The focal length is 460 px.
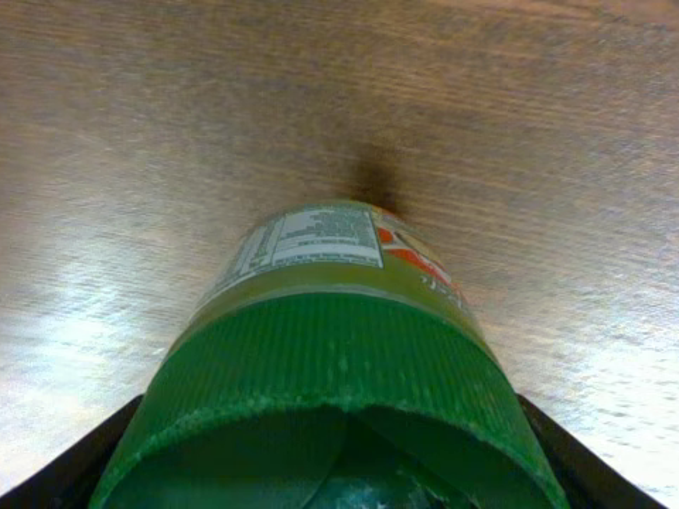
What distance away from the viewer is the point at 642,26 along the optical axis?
119mm

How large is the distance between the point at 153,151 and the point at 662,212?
16.0cm

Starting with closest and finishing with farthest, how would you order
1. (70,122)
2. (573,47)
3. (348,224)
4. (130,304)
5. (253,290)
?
(253,290) → (348,224) → (573,47) → (70,122) → (130,304)

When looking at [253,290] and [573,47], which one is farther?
[573,47]

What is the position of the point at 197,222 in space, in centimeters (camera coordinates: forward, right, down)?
(16.2, -5.1, -1.1)

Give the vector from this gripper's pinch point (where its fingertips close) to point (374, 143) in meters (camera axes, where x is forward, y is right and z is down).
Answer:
(0.047, 0.014, -0.069)

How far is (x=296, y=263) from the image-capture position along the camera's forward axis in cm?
7.9

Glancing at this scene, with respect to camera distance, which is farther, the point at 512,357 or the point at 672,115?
the point at 512,357

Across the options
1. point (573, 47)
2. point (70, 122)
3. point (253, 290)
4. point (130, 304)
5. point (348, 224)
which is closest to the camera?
point (253, 290)

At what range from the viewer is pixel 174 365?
0.067 metres

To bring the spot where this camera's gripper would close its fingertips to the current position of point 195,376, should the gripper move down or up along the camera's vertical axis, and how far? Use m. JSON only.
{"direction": "up", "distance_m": 0.018}

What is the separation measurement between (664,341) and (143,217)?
18.0cm

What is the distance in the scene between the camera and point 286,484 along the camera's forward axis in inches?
3.33

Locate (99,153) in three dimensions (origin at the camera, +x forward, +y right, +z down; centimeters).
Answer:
(15.9, -8.5, -3.6)

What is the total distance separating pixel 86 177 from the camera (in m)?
0.163

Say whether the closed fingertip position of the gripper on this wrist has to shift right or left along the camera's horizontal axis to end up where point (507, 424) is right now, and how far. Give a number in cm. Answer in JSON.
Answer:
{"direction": "right", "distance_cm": 2.5}

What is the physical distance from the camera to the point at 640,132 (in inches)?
5.04

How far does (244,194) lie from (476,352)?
0.106 m

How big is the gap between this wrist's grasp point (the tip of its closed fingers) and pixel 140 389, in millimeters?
134

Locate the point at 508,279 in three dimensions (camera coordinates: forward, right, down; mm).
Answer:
(150, 54, 8)

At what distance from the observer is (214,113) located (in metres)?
0.146

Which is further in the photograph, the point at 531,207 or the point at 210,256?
the point at 210,256

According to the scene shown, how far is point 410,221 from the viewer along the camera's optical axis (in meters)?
0.148

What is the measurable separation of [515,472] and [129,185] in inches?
5.85

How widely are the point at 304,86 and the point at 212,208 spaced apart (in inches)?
2.06

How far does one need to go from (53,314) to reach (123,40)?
0.388ft

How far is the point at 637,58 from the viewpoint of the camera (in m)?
0.122
